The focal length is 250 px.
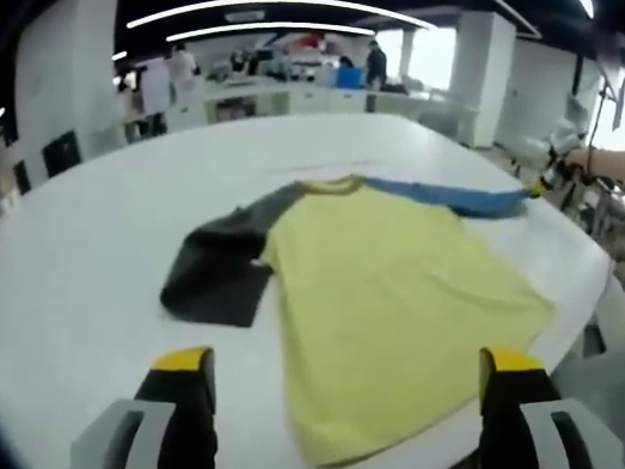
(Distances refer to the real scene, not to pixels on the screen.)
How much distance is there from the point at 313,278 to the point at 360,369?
0.397ft

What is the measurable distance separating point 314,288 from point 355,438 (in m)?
0.17

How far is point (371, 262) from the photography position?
31.6cm

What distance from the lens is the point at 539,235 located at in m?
0.38

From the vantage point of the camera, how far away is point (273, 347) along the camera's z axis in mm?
228

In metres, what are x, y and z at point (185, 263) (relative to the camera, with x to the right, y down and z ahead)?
(-0.158, 0.034, 0.287)

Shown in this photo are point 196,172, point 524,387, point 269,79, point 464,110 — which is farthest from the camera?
point 269,79

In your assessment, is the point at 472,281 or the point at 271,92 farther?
the point at 271,92

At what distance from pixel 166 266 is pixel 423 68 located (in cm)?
581.2

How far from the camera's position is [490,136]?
3.33 m

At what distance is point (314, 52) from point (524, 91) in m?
4.36

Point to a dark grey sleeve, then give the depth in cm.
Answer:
(222, 268), 29.2 cm

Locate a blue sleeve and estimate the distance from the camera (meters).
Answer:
(461, 199), 0.459 meters

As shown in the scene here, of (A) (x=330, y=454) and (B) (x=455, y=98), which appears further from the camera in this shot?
(B) (x=455, y=98)

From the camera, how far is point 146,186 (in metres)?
0.51

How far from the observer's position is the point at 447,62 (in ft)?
11.52

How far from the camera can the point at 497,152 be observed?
3.29m

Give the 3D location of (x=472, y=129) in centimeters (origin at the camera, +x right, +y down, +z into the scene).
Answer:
(237.7, -165.1, 309.4)

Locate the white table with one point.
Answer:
(85, 286)

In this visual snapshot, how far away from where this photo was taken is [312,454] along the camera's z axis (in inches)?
5.73
